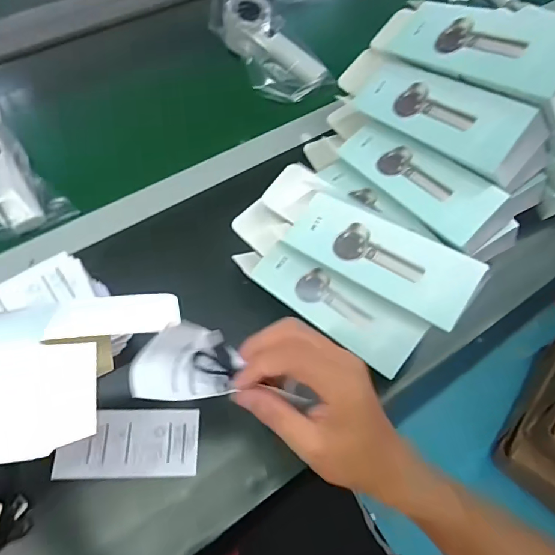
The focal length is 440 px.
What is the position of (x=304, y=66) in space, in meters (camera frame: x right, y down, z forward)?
(0.035, -0.282, 0.584)

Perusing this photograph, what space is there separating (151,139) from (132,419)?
1.919 feet

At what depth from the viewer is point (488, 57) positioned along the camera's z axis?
364mm

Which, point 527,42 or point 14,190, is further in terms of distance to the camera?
point 14,190

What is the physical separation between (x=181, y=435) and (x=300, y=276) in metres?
0.177

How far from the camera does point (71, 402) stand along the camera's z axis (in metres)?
0.220

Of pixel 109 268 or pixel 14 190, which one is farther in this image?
pixel 109 268

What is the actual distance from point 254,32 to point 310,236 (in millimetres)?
357

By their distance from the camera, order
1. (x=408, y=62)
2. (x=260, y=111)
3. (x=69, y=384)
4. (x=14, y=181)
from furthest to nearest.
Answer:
1. (x=260, y=111)
2. (x=14, y=181)
3. (x=408, y=62)
4. (x=69, y=384)

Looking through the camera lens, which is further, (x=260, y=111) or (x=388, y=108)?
(x=260, y=111)

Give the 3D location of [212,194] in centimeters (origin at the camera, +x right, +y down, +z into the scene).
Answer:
(-8.6, -10.9, 57.5)

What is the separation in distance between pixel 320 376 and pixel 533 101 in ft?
0.901

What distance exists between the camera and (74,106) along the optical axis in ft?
2.467

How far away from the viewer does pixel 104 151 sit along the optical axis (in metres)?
0.802

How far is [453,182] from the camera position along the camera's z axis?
39.6 centimetres

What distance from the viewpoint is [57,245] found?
18.39 inches

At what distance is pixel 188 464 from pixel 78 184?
1.978 ft

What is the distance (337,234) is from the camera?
383 mm

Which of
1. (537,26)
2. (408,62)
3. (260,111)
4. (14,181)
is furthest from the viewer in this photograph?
(260,111)

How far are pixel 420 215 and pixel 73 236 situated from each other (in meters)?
0.357

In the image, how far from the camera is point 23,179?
47.4 centimetres

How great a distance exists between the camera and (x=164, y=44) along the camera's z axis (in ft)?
2.461

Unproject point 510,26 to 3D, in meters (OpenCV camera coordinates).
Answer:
(0.191, -0.206, 0.359)
